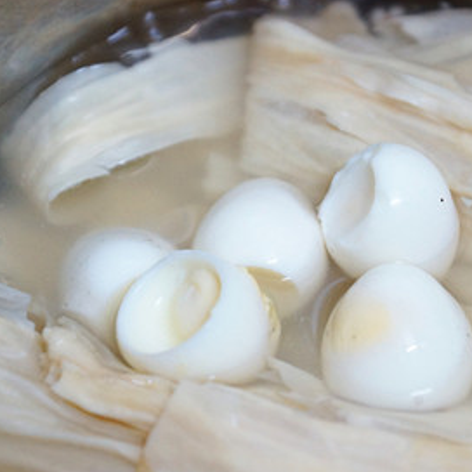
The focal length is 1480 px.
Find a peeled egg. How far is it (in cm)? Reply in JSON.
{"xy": [196, 320], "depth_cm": 25.0}
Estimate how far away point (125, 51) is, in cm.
32.0
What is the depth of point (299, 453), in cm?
24.0
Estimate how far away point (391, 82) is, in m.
0.29
